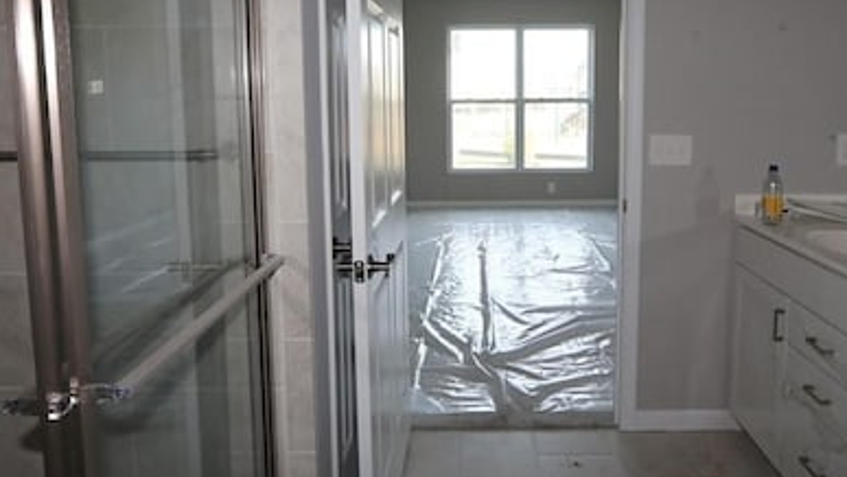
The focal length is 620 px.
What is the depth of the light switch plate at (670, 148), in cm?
250.4
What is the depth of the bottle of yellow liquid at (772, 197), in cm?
237.7
